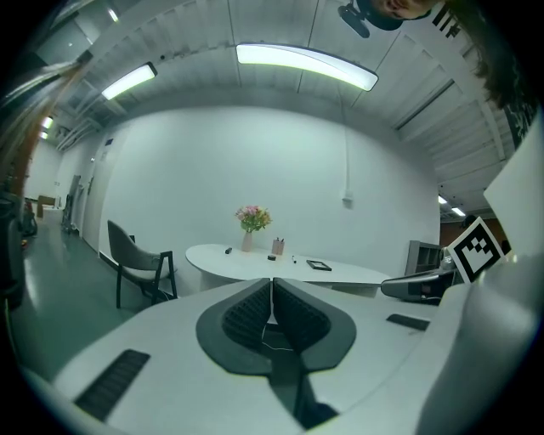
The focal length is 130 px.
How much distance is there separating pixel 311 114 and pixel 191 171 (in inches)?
57.88

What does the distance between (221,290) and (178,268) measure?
1.406m

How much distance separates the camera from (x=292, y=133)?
3.935ft

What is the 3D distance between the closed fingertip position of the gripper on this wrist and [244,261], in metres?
0.580

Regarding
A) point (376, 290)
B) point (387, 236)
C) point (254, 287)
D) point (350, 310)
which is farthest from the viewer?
point (387, 236)

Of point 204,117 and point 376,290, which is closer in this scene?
point 376,290

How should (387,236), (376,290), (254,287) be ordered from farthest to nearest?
(387,236) → (376,290) → (254,287)

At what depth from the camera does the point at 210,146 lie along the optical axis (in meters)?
1.182

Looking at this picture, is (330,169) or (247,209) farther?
(330,169)

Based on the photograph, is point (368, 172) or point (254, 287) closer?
point (254, 287)

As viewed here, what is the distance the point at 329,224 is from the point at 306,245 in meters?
0.284

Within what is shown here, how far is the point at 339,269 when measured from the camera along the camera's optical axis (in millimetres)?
748

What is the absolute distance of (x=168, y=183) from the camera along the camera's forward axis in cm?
114.1

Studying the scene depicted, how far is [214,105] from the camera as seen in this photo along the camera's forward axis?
4.129ft

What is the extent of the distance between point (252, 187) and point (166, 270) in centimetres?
104.7

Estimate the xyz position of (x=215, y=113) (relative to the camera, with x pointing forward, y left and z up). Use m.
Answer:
(1.240, 0.688, 1.220)

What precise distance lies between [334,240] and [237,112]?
1.720 meters

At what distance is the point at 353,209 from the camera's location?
3.676ft

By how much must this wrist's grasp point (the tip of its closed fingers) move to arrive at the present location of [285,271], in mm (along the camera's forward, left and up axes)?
(475, -52, -221)

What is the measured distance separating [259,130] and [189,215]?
3.653 ft

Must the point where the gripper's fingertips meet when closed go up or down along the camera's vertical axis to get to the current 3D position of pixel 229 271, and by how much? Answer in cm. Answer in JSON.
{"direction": "down", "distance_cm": 17.0}

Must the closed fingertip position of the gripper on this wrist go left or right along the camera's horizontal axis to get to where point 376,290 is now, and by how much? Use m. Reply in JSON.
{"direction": "right", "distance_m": 0.640}

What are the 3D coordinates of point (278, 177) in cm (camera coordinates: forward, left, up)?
(114.2, -5.2, 34.0)

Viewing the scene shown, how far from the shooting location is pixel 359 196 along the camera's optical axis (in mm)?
1136

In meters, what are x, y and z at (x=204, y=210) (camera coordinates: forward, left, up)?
(1.109, 0.632, 0.038)

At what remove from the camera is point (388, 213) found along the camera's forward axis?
44.42 inches

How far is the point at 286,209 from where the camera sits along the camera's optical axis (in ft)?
3.643
